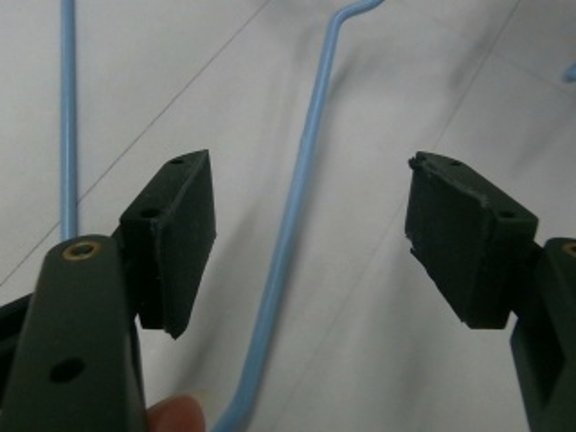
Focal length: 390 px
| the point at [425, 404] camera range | 5 in. |
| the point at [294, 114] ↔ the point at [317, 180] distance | 1 in. |
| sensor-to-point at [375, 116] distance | 6 in. |
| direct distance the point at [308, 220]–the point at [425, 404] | 3 in. |
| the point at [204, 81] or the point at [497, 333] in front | The point at [497, 333]. |
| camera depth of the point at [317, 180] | 5 in. |
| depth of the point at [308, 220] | 5 in. |
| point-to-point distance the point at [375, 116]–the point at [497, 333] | 3 in. |
